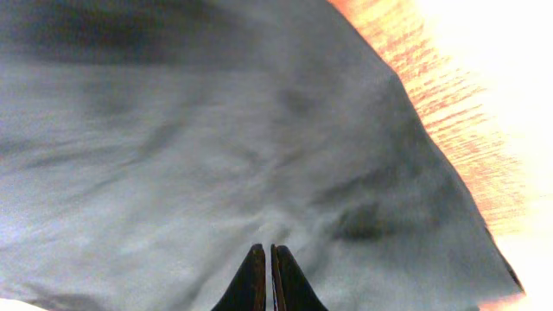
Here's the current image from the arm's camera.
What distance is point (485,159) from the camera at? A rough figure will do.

3 in

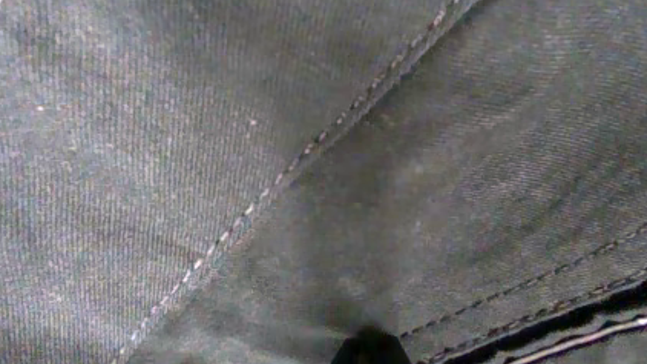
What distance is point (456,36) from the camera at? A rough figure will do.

3 in

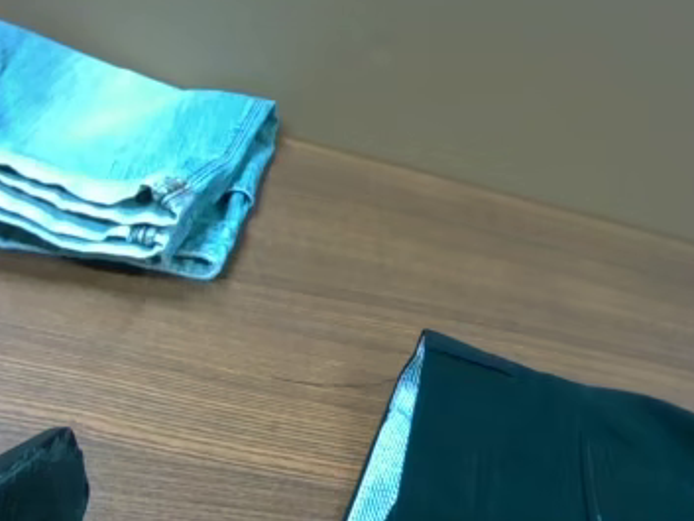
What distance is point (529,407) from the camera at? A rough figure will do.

15 in

